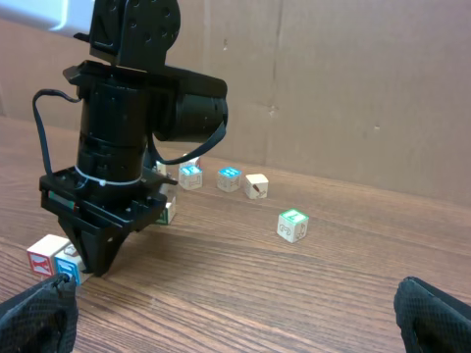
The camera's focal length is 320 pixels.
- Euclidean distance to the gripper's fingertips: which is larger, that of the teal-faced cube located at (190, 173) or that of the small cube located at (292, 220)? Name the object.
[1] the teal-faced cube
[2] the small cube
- [1] the teal-faced cube
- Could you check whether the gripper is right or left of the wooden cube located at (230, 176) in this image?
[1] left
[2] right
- [2] right
